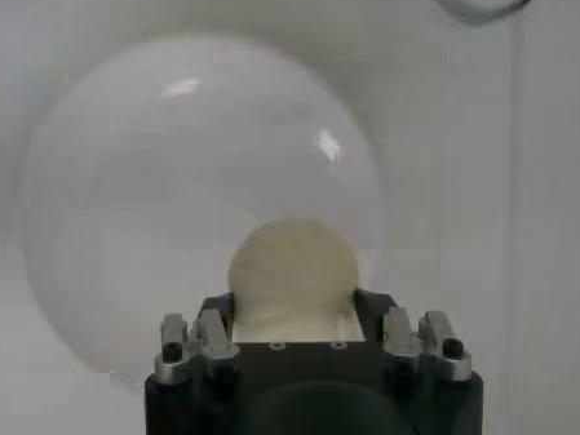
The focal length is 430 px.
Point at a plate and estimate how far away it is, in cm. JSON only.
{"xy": [120, 167], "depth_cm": 35.4}
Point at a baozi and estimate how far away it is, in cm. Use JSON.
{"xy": [292, 274], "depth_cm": 22.0}
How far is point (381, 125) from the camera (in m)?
0.43
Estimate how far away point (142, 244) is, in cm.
36.3
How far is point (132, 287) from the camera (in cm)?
36.1
